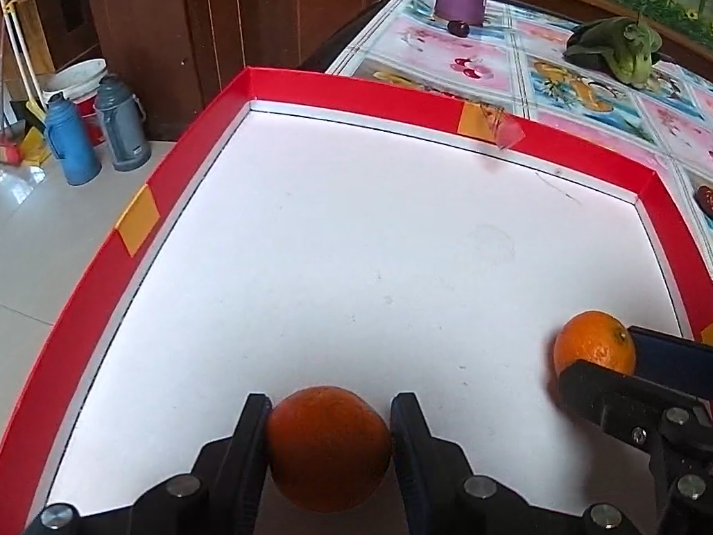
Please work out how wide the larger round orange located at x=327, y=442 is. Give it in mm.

30 millimetres, roughly.

